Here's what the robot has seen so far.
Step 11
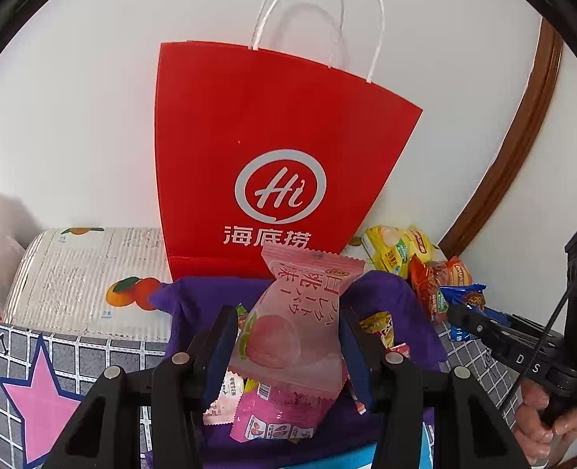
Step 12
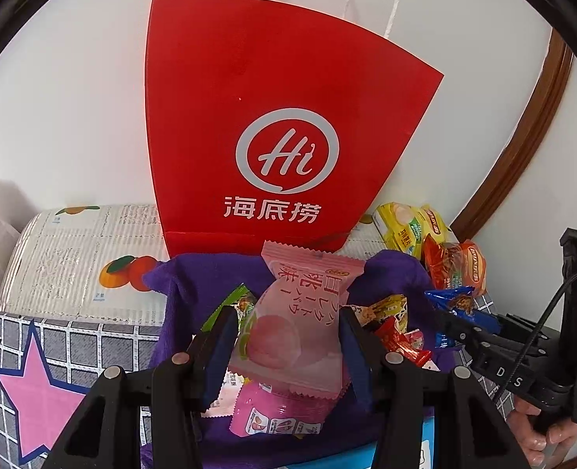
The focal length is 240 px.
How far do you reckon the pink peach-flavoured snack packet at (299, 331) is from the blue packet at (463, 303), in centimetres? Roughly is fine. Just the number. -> 17
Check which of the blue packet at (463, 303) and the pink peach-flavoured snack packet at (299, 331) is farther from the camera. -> blue packet
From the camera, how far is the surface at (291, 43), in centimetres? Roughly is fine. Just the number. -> 12
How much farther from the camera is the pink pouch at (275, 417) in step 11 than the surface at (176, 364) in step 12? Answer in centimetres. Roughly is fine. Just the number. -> 9
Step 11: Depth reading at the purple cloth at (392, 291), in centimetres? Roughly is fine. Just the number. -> 33
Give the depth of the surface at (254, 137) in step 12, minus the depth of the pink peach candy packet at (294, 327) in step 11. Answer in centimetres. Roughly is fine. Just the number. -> 7
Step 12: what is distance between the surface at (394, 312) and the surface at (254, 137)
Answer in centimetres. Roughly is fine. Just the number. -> 22
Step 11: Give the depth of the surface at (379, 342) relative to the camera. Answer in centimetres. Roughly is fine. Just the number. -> 8
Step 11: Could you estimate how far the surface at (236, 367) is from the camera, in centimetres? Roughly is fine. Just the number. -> 10
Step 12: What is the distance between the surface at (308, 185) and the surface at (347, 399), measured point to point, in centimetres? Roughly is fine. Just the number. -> 22
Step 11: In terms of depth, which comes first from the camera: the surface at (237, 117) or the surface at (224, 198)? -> surface at (237, 117)
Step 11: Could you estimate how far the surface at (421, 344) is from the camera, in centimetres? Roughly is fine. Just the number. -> 28
